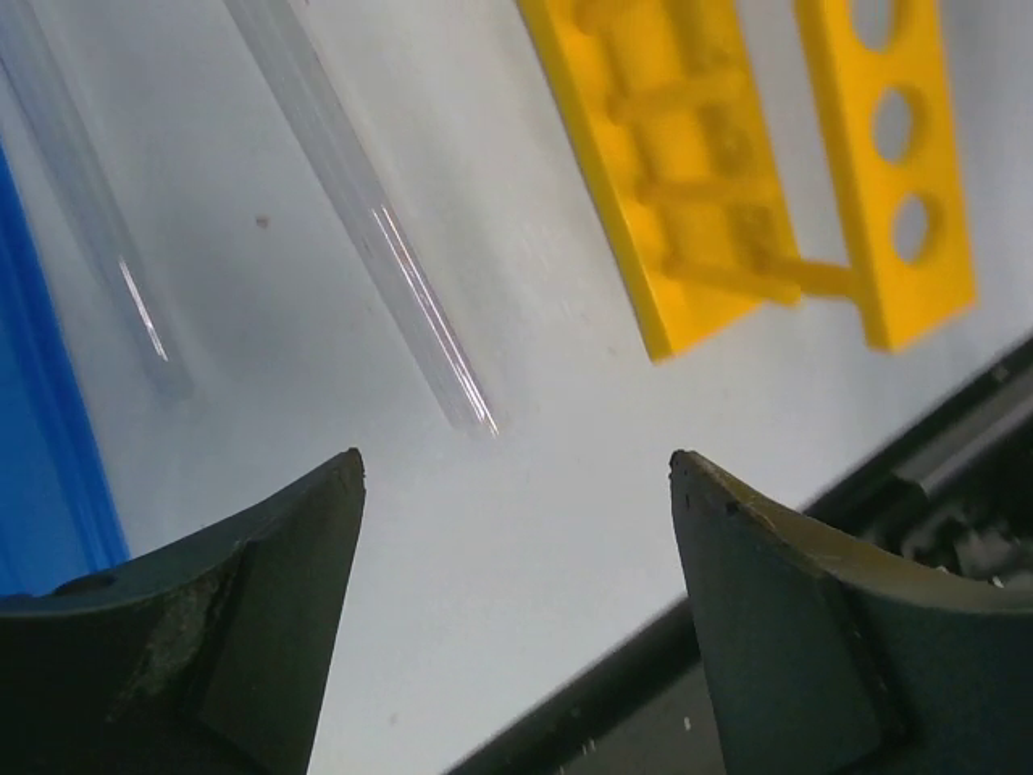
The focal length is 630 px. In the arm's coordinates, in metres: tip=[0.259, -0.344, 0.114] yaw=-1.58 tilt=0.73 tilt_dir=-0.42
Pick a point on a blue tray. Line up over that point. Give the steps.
Blue tray: at (58, 523)
Going straight down, the gripper lands at: (429, 383)
Gap right in the picture ≈ -0.124 m
Gap up in the picture ≈ -0.032 m
Picture right, in the arm's axes = (cos(yaw), sin(yaw)) = (cos(-1.58), sin(-1.58)) = (-0.009, -1.000)
Picture up, in the arm's axes = (-sin(yaw), cos(yaw)) = (1.000, -0.009)
Move = gap right × picture right + gap up × picture up = -0.124 × (-0.009, -1.000) + (-0.032) × (1.000, -0.009) = (-0.031, 0.124) m
New position = tip + move = (0.259, -0.344) + (-0.031, 0.124) = (0.228, -0.220) m
Distance to move = √((-0.031)² + 0.124²) = 0.128 m
Lined up before the move (within 0.02 m)? 0.128 ≥ 0.02, so no
